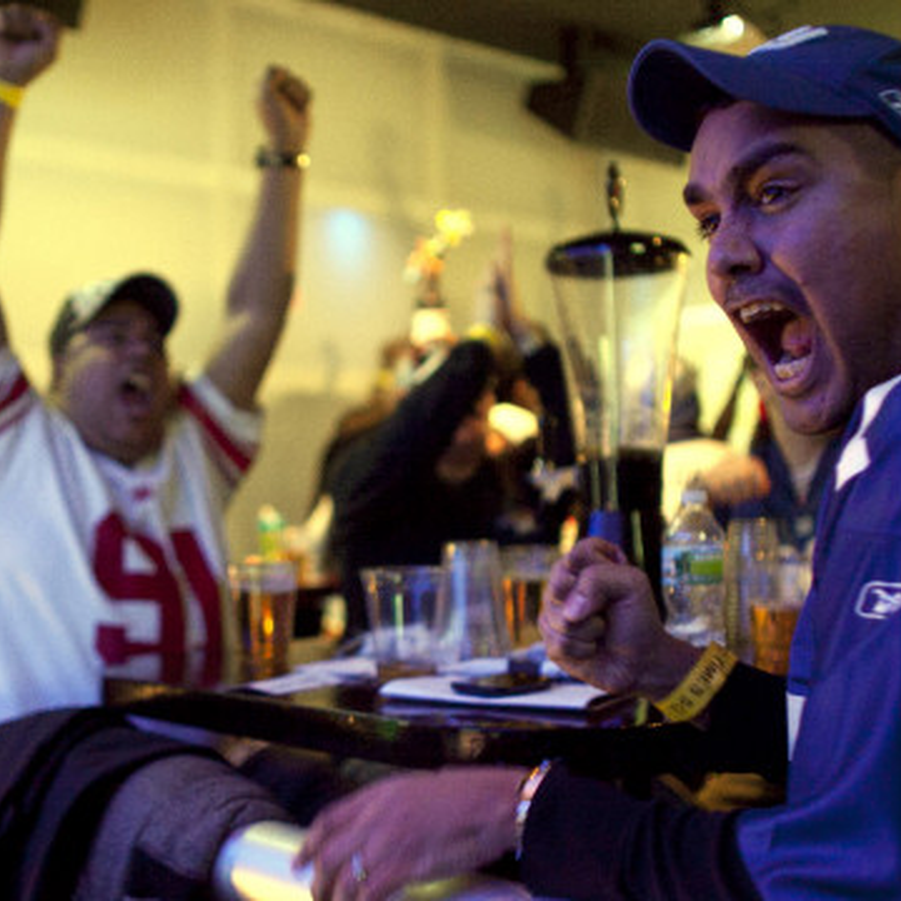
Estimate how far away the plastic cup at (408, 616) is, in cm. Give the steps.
Endpoints: (402, 566), (402, 677)
True span ≈ 15.8 cm
Span in pixels = 677 - 566 = 111 px
Focal length ≈ 1140 px
Distance = focal length * true span / span in pixels = 1140 * 15.8 / 111 = 162.3 cm
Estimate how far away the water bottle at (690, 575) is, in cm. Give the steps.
Endpoints: (694, 483), (694, 645)
True span ≈ 21.0 cm
Span in pixels = 645 - 483 = 162 px
Distance = focal length * true span / span in pixels = 1140 * 21.0 / 162 = 147.8 cm
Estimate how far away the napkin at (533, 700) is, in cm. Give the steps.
Endpoints: (380, 687), (606, 699)
True span ≈ 25.8 cm
Span in pixels = sqrt((606 - 380)^2 + (699 - 687)^2) = 226 px
Distance = focal length * true span / span in pixels = 1140 * 25.8 / 226 = 130.1 cm
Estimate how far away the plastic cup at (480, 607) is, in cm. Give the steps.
Endpoints: (469, 540), (480, 658)
True span ≈ 16.9 cm
Span in pixels = sqrt((480 - 469)^2 + (658 - 540)^2) = 119 px
Distance = focal length * true span / span in pixels = 1140 * 16.9 / 119 = 161.9 cm
